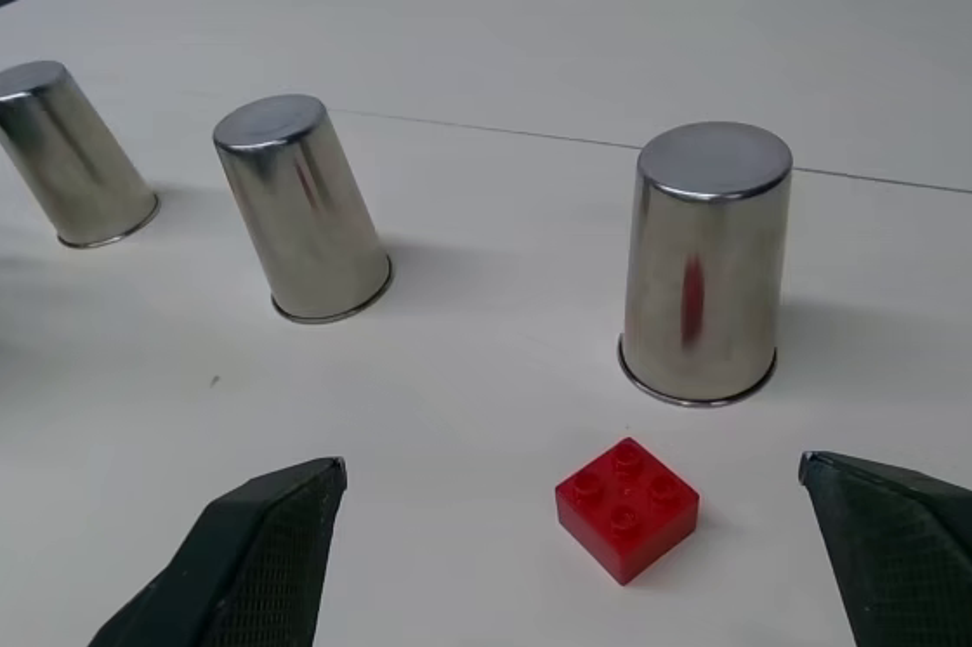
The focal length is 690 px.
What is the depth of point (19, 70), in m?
0.349
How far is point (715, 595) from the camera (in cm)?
19.2
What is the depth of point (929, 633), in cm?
7.2
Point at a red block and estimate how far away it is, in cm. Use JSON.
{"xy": [627, 507], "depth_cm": 19.3}
